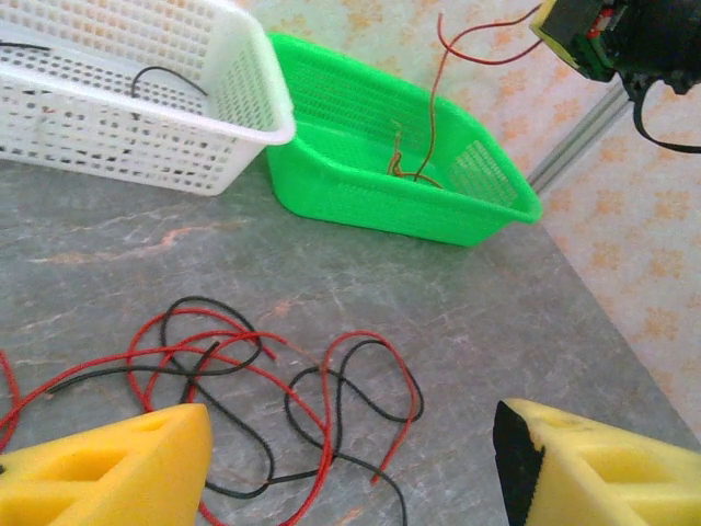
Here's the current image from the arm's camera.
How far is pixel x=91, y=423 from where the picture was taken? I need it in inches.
Somewhere near 9.9 in.
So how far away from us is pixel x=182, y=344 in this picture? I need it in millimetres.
Close to 304 mm.
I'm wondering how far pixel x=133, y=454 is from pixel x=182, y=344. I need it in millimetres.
Around 250 mm.
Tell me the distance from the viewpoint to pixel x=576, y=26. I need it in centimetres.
Pixel x=576, y=26 sits about 31.4 cm away.
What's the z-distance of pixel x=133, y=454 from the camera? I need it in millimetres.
About 69 mm.
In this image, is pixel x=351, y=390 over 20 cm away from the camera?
Yes
